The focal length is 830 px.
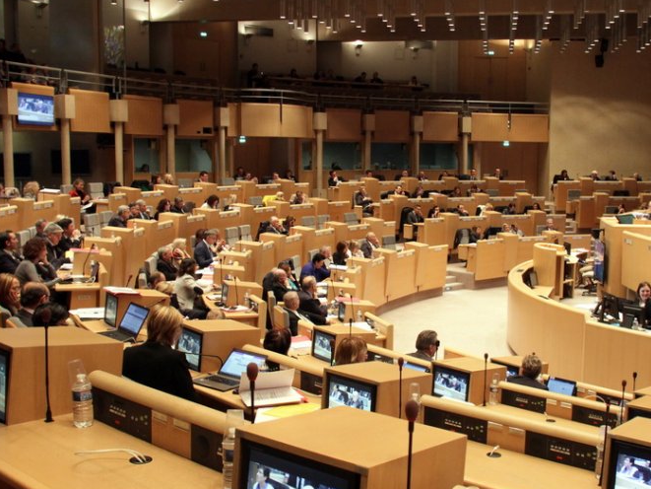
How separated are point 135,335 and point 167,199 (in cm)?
1058

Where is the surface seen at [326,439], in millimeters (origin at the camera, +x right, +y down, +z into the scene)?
(4, 586, 2509)

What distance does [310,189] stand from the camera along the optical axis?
82.2 feet

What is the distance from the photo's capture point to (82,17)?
71.9 ft

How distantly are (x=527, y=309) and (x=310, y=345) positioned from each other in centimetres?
442

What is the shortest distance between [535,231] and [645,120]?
31.8 feet

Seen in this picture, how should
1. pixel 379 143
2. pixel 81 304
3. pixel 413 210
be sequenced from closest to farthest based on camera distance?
pixel 81 304 → pixel 413 210 → pixel 379 143

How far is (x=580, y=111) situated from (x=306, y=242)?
1641cm

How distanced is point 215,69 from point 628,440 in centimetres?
2587

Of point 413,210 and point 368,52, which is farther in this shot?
point 368,52

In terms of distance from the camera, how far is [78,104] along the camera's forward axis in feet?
62.8

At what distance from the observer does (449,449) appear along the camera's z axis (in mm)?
2568

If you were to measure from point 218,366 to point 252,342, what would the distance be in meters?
0.41

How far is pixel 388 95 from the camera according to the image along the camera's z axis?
2927cm

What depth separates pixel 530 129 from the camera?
28177mm

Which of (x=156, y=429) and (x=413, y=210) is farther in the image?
(x=413, y=210)

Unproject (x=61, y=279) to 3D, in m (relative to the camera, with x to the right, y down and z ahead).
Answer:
(-2.96, 0.39, 9.47)

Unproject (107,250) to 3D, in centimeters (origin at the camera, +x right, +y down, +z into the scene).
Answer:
(-282, 8, 1091)

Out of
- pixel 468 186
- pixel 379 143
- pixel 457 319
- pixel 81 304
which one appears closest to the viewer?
pixel 81 304

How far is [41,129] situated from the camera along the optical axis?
17925 millimetres

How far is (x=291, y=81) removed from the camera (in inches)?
1079

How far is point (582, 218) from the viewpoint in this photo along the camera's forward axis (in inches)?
894

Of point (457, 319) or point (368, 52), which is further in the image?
point (368, 52)
